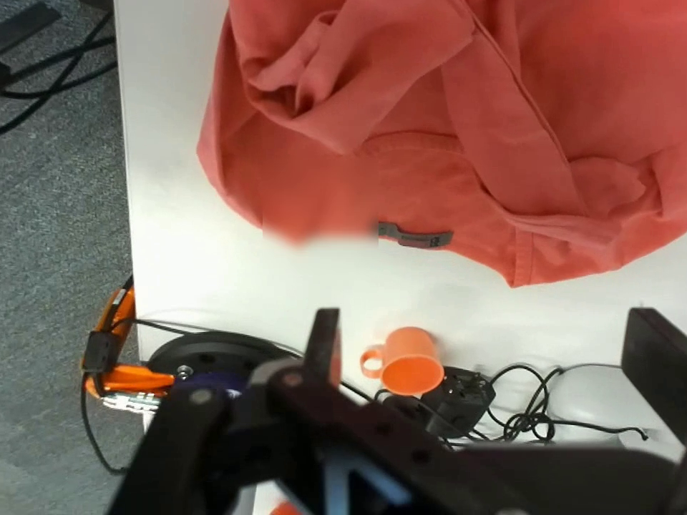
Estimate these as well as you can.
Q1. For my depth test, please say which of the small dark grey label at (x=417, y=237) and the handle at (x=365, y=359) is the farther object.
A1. the handle

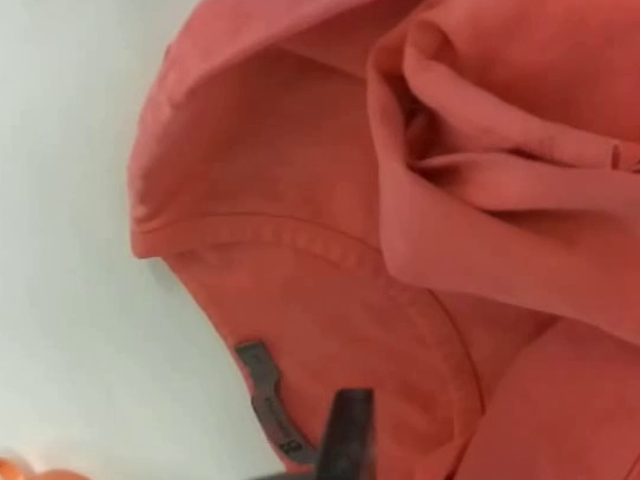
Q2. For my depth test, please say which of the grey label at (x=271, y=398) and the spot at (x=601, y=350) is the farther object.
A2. the grey label at (x=271, y=398)

